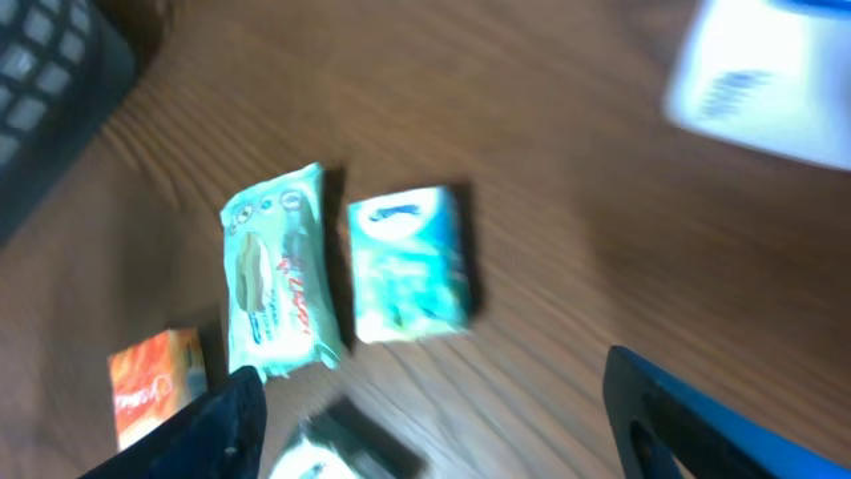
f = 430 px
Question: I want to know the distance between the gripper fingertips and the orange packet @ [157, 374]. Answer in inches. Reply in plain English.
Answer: roughly 8.9 inches

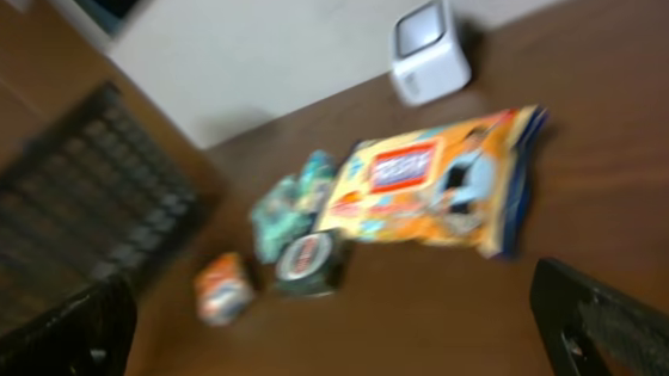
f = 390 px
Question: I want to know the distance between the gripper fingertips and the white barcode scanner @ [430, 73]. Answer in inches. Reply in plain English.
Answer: roughly 16.9 inches

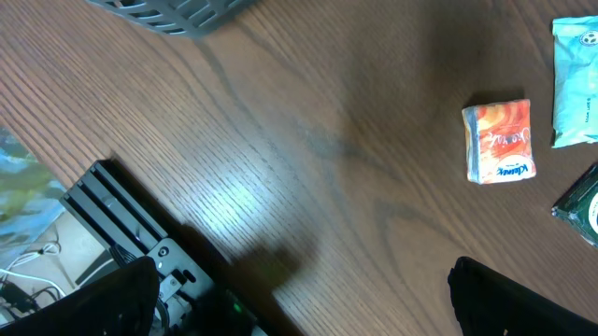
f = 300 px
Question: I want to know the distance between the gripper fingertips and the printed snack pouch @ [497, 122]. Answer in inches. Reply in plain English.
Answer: roughly 10.2 inches

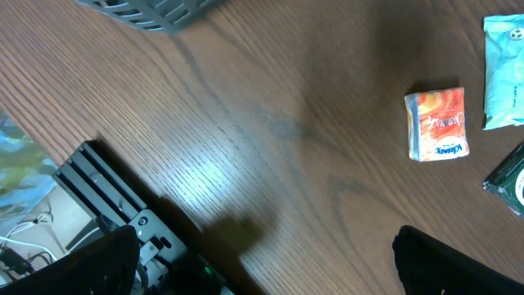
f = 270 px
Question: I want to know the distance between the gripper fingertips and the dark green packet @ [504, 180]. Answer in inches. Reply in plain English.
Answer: roughly 12.8 inches

